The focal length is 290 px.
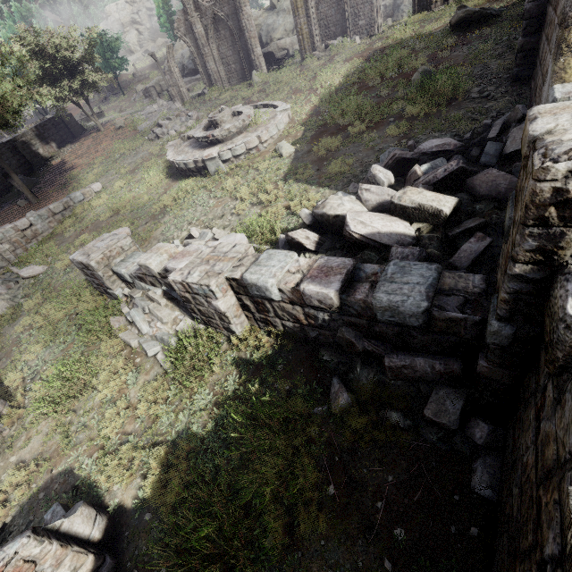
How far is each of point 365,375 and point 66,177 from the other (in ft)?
84.0

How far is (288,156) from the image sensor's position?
1072 cm

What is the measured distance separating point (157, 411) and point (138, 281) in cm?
360

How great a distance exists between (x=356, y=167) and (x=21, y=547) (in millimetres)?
9768

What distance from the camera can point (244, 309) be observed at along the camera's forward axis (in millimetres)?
5703

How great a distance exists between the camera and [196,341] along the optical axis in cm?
591

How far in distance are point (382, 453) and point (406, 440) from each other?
39 centimetres

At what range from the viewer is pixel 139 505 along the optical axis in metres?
4.60

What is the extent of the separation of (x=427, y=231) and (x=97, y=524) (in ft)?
22.6

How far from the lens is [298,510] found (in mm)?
3807

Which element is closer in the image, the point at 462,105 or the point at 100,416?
the point at 100,416

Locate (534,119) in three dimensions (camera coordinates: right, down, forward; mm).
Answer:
(2016, -1355, 2324)

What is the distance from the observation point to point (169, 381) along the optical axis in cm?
601

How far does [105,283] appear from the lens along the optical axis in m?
8.04

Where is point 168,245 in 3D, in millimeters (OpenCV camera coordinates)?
(-2827, -978, 6879)

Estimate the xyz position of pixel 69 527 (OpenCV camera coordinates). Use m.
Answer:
(-2.98, 3.32, 3.93)

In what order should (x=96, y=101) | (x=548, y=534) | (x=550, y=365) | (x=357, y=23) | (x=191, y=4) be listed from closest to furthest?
(x=548, y=534) < (x=550, y=365) < (x=357, y=23) < (x=191, y=4) < (x=96, y=101)

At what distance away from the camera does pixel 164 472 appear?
4.82 metres

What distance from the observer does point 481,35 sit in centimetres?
1101

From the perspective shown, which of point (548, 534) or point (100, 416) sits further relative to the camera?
point (100, 416)

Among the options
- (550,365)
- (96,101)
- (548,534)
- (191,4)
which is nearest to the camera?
(548,534)

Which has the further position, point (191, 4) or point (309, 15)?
point (191, 4)

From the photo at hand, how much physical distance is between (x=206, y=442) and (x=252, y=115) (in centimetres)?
1326
